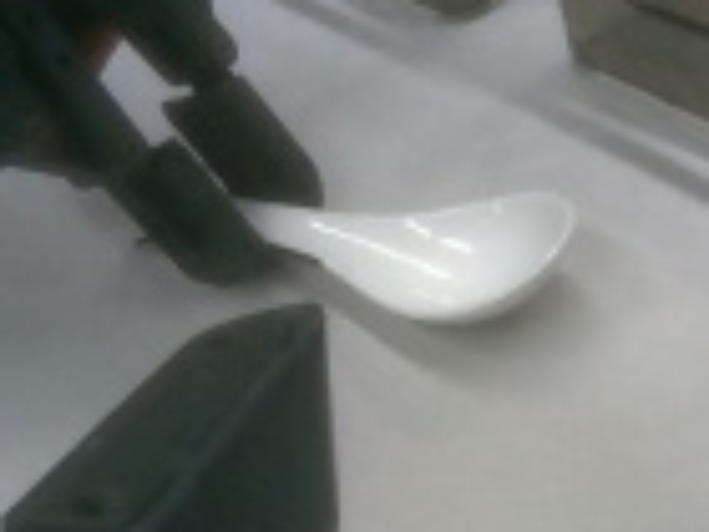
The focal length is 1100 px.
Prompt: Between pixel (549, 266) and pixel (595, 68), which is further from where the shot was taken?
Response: pixel (595, 68)

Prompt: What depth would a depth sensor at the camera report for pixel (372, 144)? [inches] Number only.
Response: 13.0

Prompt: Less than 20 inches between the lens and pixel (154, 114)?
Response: yep

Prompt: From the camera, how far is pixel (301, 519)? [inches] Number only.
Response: 3.5

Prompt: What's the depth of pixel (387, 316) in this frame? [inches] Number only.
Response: 10.8

